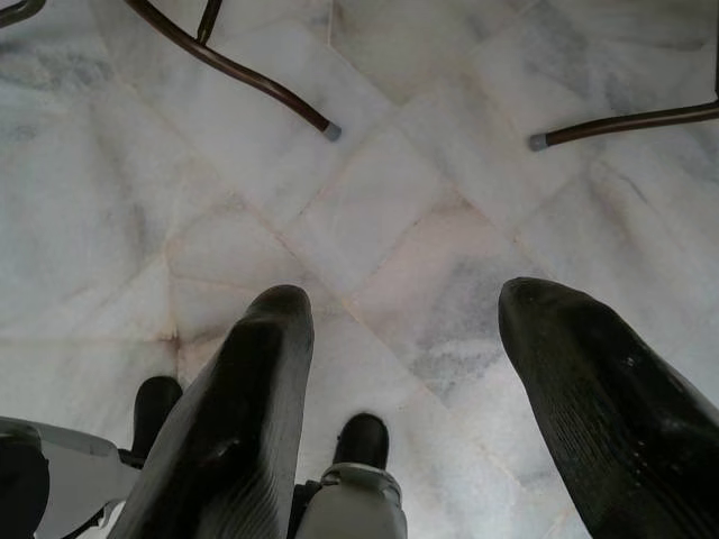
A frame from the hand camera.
<question>depth from camera for point (21,390)
Use cm. Number only.</question>
<answer>66.9</answer>
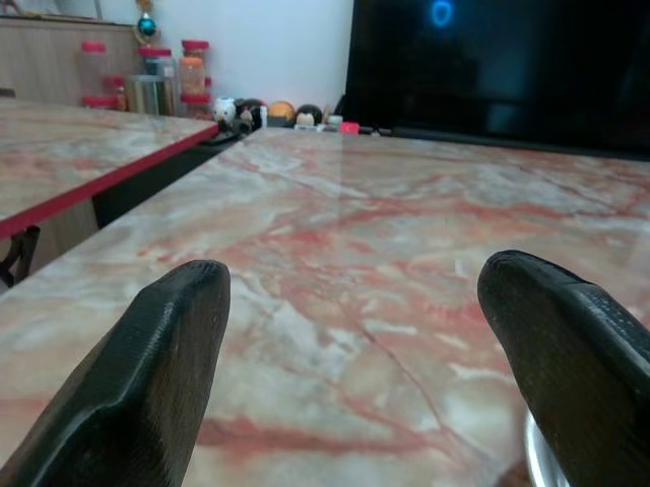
<question>depth from camera for point (336,398)
Use cm. Number only.</question>
<answer>23.1</answer>
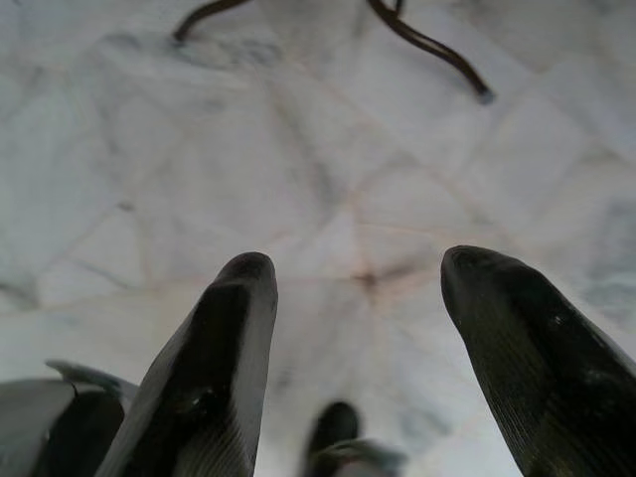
<question>depth from camera for point (277,46)
Use cm. Number only.</question>
<answer>84.1</answer>
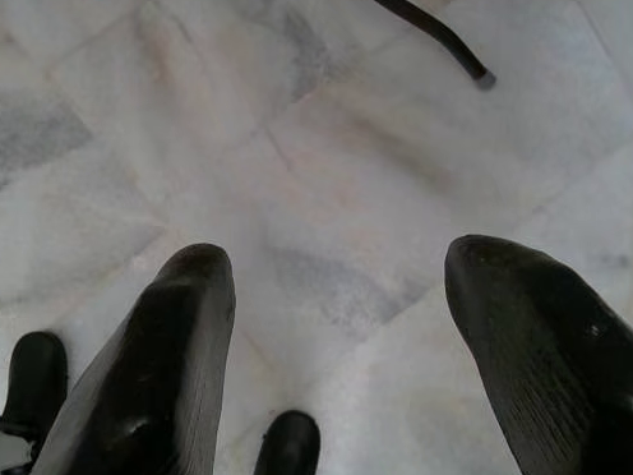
<question>depth from camera for point (64,374)
Use cm. Number only.</question>
<answer>63.8</answer>
